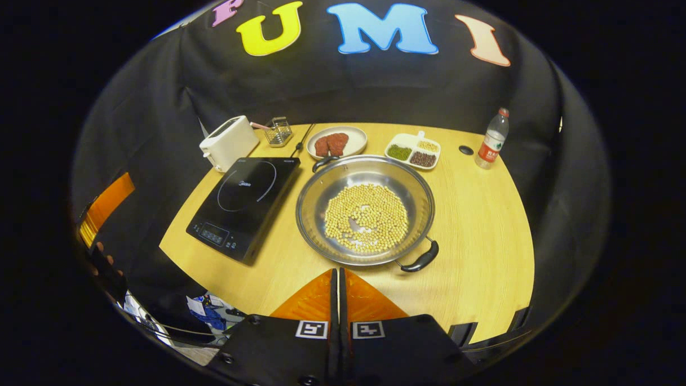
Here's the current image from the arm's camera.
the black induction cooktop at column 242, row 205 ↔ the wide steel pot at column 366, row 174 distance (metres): 0.33
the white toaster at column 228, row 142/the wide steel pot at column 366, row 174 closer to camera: wide steel pot
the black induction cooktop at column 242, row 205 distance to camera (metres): 0.41
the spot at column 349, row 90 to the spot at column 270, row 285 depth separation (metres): 0.29
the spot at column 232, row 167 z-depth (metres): 0.54
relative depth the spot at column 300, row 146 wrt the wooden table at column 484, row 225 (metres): 0.28
